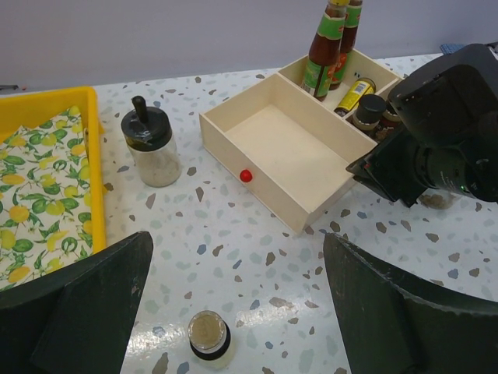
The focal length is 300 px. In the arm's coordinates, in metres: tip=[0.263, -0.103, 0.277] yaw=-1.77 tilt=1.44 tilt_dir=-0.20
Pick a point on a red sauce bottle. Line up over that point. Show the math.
Red sauce bottle: pixel (324, 50)
Spot straight below the gripper: (236, 333)
Offset right in the image ≈ 0.130 m
Offset up in the image ≈ 0.400 m
Image right, in the arm's axes = (cos(yaw), sin(yaw)) = (cos(-1.77), sin(-1.77)) = (-0.198, -0.980)
Image up, in the arm's axes = (-sin(yaw), cos(yaw)) = (0.980, -0.198)
Move = offset right * image right + offset up * image up = 0.130 * (-0.198, -0.980) + 0.400 * (0.980, -0.198) = (0.366, -0.207) m
Goal = tip + move = (0.263, -0.103) + (0.366, -0.207) = (0.629, -0.310) m
Length of the move = sqrt(0.366^2 + (-0.207)^2) = 0.420 m
Lined up before moving (within 0.02 m)? 0.420 >= 0.02, so no
